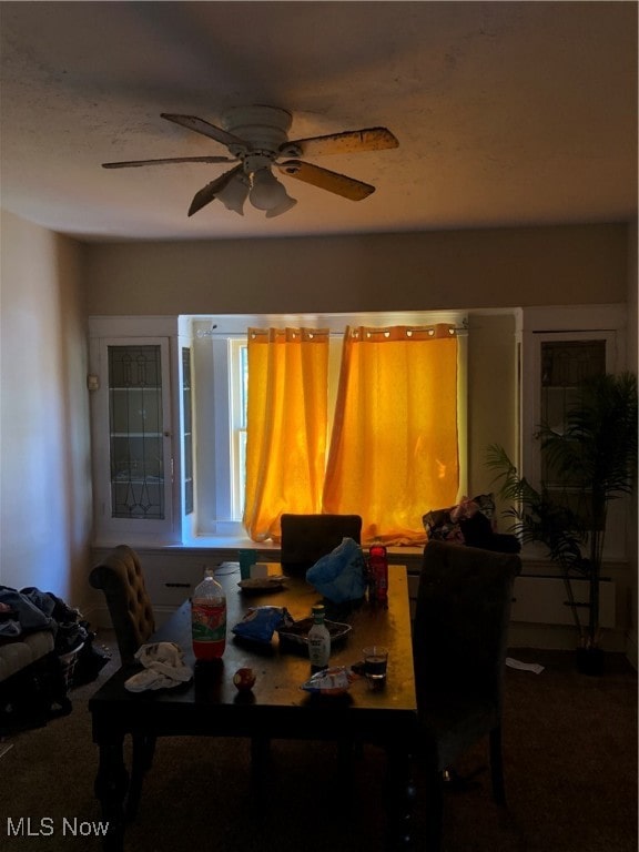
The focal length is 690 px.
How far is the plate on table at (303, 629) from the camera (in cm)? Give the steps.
Edges: (278, 631), (351, 631)
Physical size ~ 24.8 cm
Size in the image = 351 - 278 = 73 px
Depth = focal length * physical size / size in the image = 690 * 24.8 / 73 = 234.4 cm
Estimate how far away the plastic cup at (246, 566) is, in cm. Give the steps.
Edges: (246, 548), (249, 578)
Physical size ~ 13.9 cm
Size in the image = sqrt((249 - 246)**2 + (578 - 548)**2) = 30 px
Depth = focal length * physical size / size in the image = 690 * 13.9 / 30 = 319.7 cm
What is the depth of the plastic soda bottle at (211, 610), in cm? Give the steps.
Edges: (208, 570), (208, 661)
Physical size ~ 28.3 cm
Size in the image = 661 - 570 = 91 px
Depth = focal length * physical size / size in the image = 690 * 28.3 / 91 = 214.6 cm
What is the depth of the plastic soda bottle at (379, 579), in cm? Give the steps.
Edges: (378, 544), (378, 607)
Physical size ~ 25.5 cm
Size in the image = 607 - 544 = 63 px
Depth = focal length * physical size / size in the image = 690 * 25.5 / 63 = 279.3 cm
